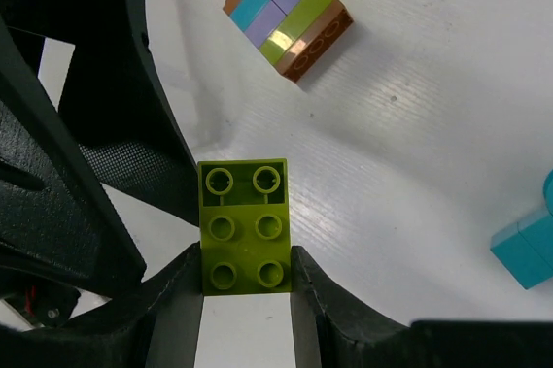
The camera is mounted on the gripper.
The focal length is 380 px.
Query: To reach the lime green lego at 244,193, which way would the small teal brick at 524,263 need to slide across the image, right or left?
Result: left
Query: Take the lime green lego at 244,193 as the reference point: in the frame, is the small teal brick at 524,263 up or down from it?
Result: down
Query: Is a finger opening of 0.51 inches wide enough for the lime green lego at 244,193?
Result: nope
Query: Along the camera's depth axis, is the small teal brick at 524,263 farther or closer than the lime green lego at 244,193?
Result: farther
